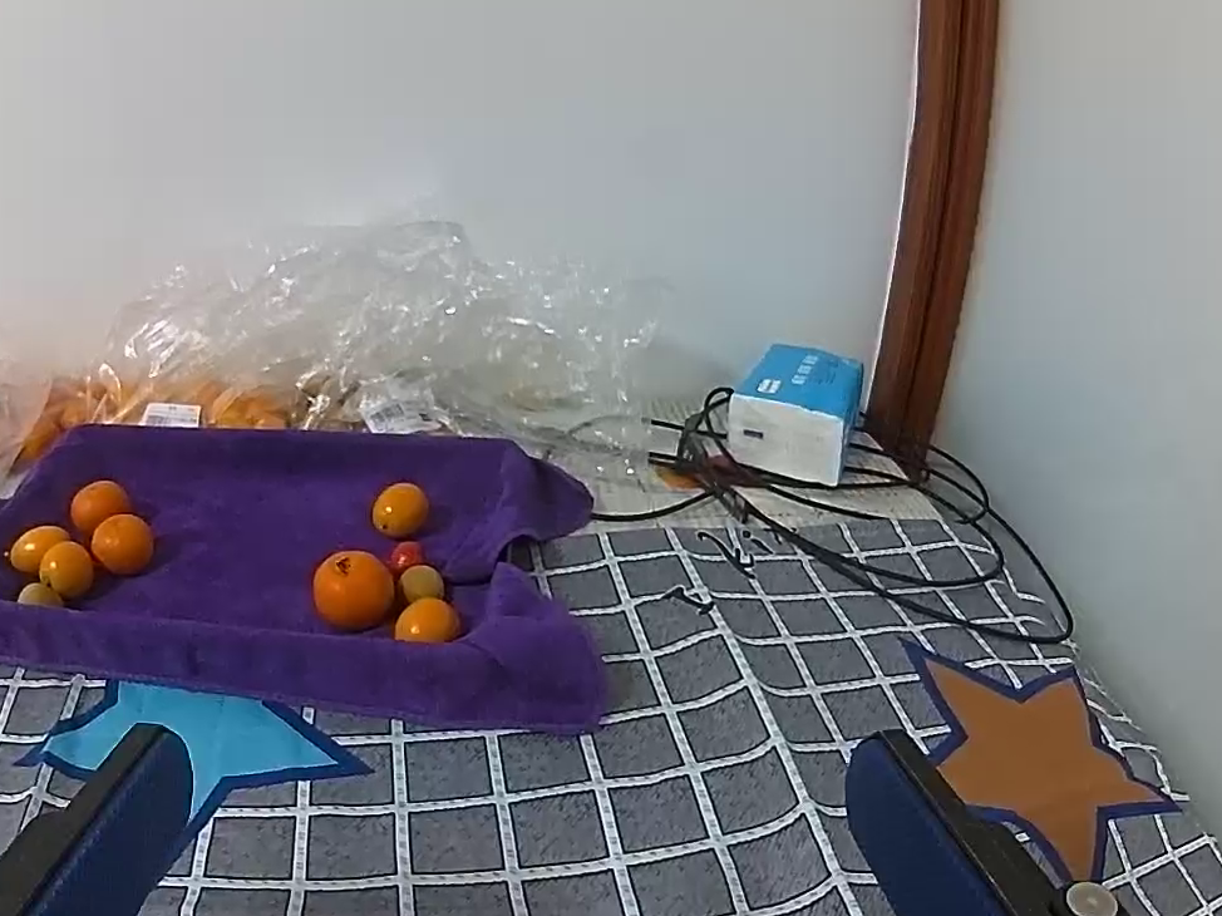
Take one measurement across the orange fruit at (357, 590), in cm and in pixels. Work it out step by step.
True span ≈ 4.3 cm
Opposite edges: (313, 590), (394, 590)
Span in the image = 394 - 313 = 81 px
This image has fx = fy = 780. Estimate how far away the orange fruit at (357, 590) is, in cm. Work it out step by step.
Depth = focal length · true span / span in the image = 780 · 4.3 / 81 = 41.4 cm
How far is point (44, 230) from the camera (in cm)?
55.6
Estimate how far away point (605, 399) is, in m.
0.595
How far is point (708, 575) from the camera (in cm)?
44.3
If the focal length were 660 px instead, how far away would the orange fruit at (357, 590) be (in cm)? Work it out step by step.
Depth = focal length · true span / span in the image = 660 · 4.3 / 81 = 35.0 cm
